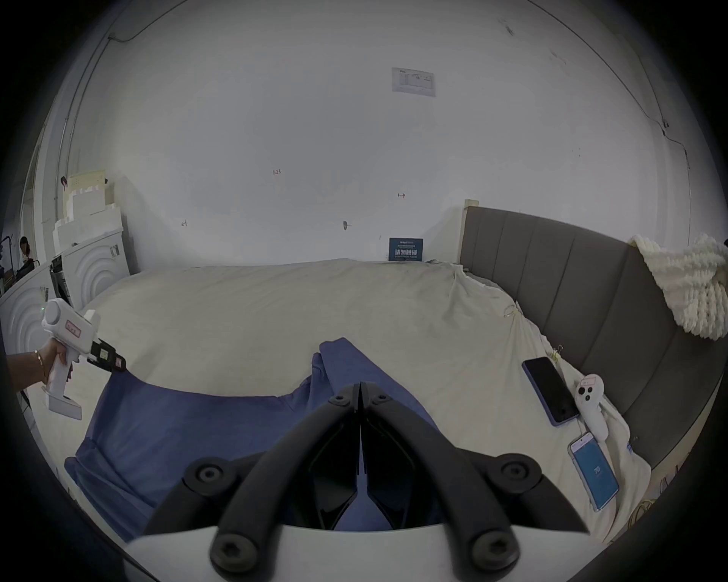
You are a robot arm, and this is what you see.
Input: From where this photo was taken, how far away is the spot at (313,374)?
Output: Around 36.1 centimetres.
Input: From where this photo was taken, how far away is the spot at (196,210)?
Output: Around 92.6 centimetres.
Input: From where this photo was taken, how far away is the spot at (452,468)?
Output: Around 4.3 centimetres.
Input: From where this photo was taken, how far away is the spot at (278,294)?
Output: Around 67.2 centimetres.
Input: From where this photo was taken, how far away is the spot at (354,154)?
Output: Around 88.2 centimetres.
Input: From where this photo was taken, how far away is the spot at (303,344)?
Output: Around 44.8 centimetres.
